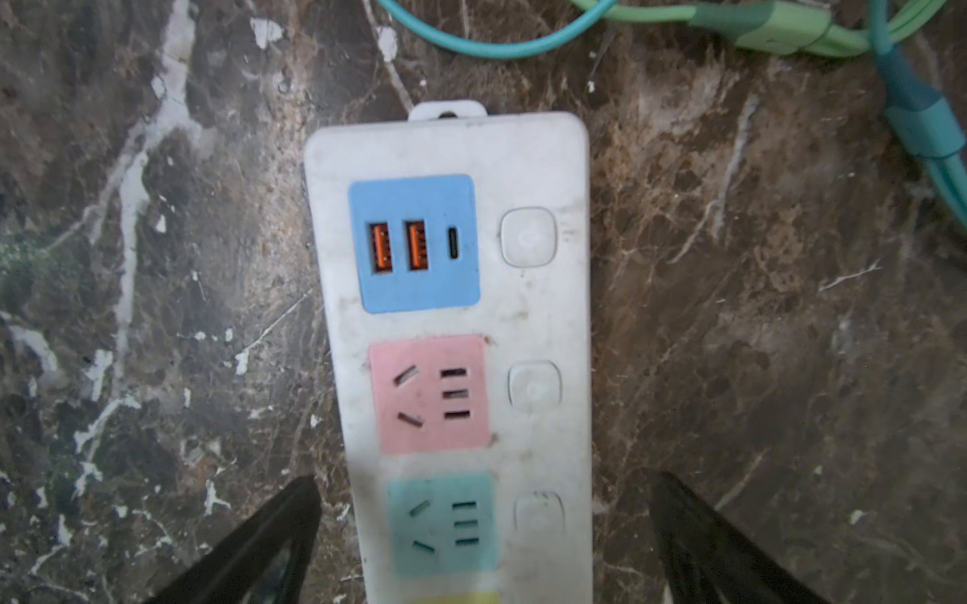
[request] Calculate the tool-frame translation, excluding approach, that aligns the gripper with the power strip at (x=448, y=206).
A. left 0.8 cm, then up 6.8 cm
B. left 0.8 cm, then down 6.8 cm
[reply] A
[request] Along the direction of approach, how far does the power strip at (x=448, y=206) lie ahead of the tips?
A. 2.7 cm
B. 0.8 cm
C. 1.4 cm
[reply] A
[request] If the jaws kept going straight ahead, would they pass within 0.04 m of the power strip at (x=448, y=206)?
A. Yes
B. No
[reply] B
